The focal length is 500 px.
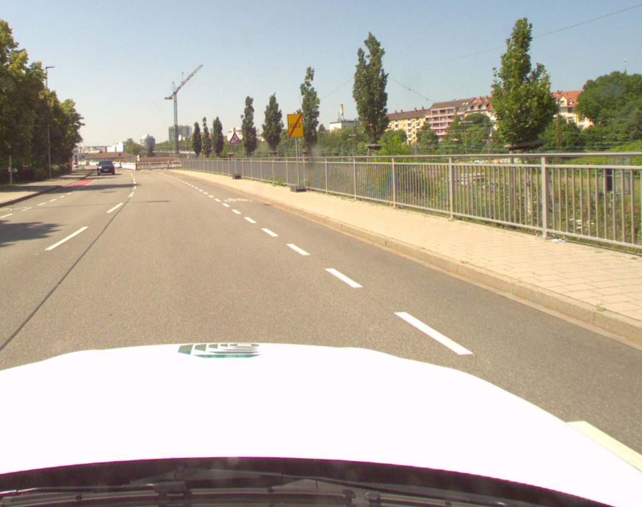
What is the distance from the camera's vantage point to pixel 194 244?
8.64m

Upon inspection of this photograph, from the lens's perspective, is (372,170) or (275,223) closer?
(275,223)

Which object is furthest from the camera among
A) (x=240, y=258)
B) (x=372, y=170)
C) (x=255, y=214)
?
(x=372, y=170)

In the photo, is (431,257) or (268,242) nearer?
(431,257)

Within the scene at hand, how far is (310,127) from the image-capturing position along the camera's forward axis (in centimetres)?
2351

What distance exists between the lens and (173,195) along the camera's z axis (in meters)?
19.9

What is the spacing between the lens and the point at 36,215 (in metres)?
13.4

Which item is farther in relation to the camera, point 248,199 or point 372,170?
point 248,199

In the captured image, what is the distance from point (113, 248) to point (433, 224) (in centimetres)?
594

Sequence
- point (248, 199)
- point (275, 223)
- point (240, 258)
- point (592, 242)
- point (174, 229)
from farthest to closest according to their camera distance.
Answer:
1. point (248, 199)
2. point (275, 223)
3. point (174, 229)
4. point (592, 242)
5. point (240, 258)

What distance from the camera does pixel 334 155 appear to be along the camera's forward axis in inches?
741

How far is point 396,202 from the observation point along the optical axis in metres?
13.2

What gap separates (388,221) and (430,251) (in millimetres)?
2990

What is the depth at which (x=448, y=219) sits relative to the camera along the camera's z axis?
10.8 meters

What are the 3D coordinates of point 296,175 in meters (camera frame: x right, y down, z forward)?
(-1.06, -3.22, 21.20)

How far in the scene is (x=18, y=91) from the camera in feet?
77.6

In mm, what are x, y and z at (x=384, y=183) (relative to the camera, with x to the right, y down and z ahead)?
(1597, -1849, 13703)

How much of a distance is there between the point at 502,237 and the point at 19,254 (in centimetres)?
780

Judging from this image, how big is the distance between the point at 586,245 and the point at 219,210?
8.93m

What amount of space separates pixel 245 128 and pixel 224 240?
29.0m

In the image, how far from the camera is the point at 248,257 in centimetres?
760

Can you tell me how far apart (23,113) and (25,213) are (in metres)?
16.4

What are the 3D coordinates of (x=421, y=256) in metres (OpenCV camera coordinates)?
(1.39, 0.00, 7.94)
